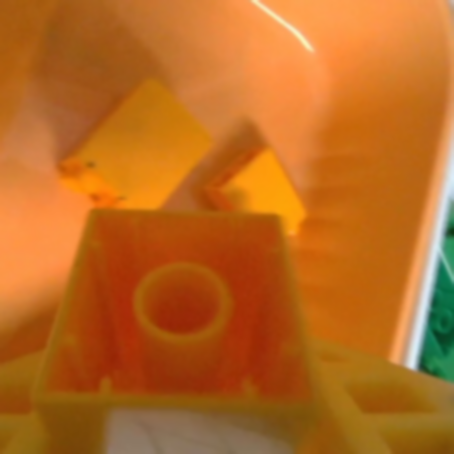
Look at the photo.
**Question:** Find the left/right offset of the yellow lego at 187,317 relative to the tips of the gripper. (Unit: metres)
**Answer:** 0.002 meters left.

